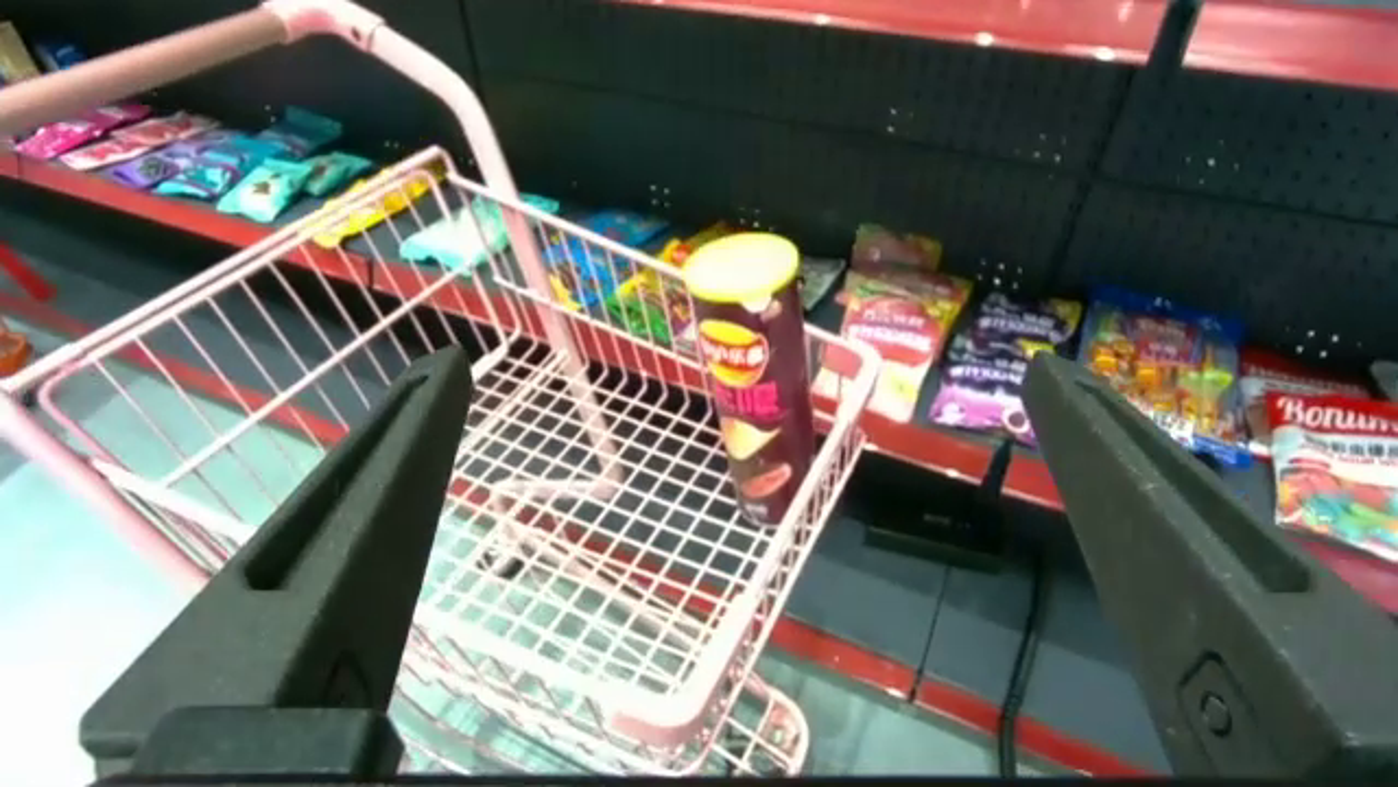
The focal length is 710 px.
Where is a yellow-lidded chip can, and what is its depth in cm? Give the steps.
Pixel: (745, 265)
Edge pixels: (711, 383), (807, 374)
Span in pixels = sqrt((807 - 711)^2 + (383 - 374)^2) = 96 px
Real span ≈ 6.1 cm
Depth = focal length * real span / span in pixels = 710 * 6.1 / 96 = 45.1 cm
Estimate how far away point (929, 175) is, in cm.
85.9
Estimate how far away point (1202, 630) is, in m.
0.082
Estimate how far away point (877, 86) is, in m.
0.816
